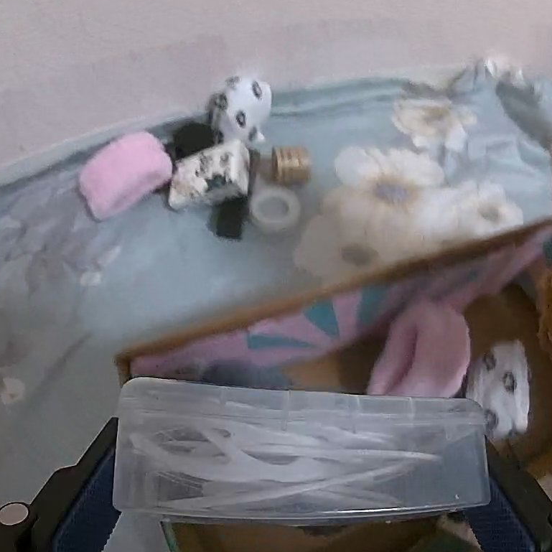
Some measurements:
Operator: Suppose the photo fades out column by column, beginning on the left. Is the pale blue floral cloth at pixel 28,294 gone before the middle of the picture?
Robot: yes
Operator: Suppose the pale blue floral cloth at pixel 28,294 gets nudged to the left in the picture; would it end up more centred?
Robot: no
